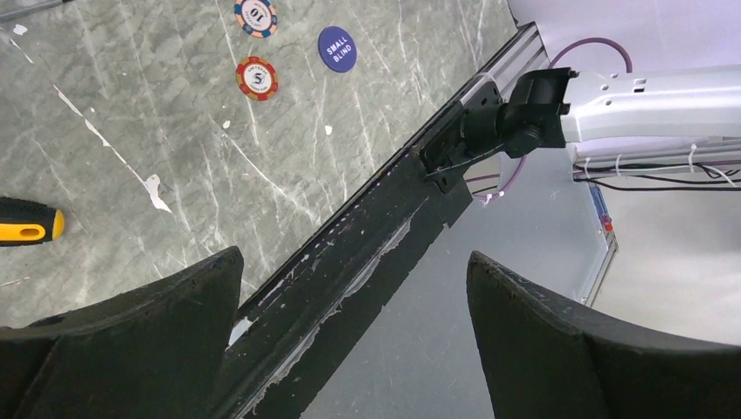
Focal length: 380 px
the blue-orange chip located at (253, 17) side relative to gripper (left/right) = left
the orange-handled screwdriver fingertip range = 22.0cm
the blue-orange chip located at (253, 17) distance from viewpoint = 34.7cm
